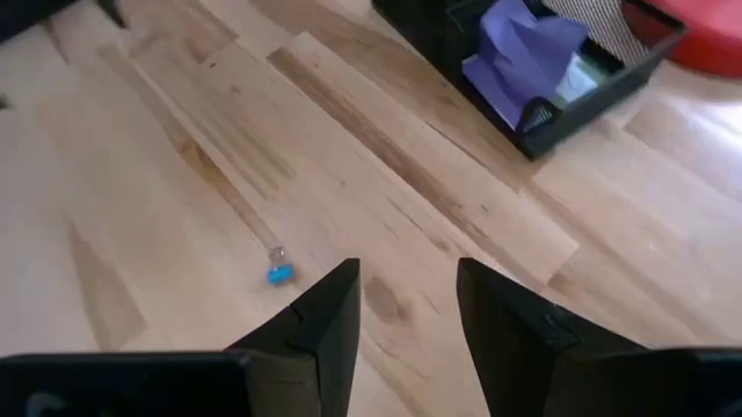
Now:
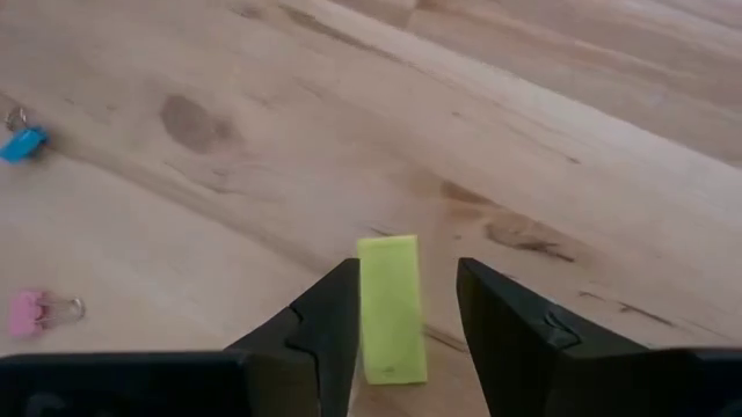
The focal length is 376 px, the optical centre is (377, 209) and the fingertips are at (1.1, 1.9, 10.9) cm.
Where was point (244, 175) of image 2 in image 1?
[404, 348]
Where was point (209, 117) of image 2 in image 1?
[395, 301]
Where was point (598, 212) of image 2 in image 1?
out of view
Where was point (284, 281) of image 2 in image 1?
out of view
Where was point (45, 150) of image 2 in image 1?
[286, 278]
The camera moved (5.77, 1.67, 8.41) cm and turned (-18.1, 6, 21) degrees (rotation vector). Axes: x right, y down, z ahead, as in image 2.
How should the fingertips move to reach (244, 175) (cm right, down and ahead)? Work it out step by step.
Match in image 1: (404, 348)
Lens distortion: small
Corrected for the turn = (404, 348) rotated by (18.1, -6, -21) degrees = (389, 215)
Disparity in x = 389 − 244 = 145 px
Pixels from centre = 389 − 377 = 12 px
Depth = (focal length × move right − pixels from centre × move ahead) ÷ disparity = (376 × 5.77 − 12 × 8.41) ÷ 145 = (2169.52 − 100.92) ÷ 145 = 2068.6 ÷ 145 = 14.3 cm
Right of the camera = (x − centre x) × depth ÷ focal length = (244 − 377) × 14.3 ÷ 376 = -5.1 cm
Down from the camera = (y − centre y) × depth ÷ focal length = (175 − 209) × 14.3 ÷ 376 = -1.3 cm
From the fingertips = (right, down, depth) − fingertips = (-5.1, -1.3, 14.3) − (1.1, 1.9, 10.9) = (-6.2, -3.2, 3.4) cm
If I closed now, would that point be between the fingertips? no
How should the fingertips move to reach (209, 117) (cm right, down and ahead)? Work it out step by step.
Match in image 1: (395, 301)
Lens distortion: small
Corrected for the turn = (395, 301) rotated by (18.1, -6, -21) degrees = (366, 178)
Disparity in x = 366 − 209 = 157 px
Pixels from centre = 366 − 377 = -11 px
Depth = (focal length × move right − pixels from centre × move ahead) ÷ disparity = (376 × 5.77 − (-11) × 8.41) ÷ 157 = (2169.52 − (-92.51)) ÷ 157 = 2262.03 ÷ 157 = 14.4 cm
Right of the camera = (x − centre x) × depth ÷ focal length = (209 − 377) × 14.4 ÷ 376 = -6.4 cm
Down from the camera = (y − centre y) × depth ÷ focal length = (117 − 209) × 14.4 ÷ 376 = -3.5 cm
From the fingertips = (right, down, depth) − fingertips = (-6.4, -3.5, 14.4) − (1.1, 1.9, 10.9) = (-7.5, -5.4, 3.5) cm
If I closed now, would that point be between the fingertips? no
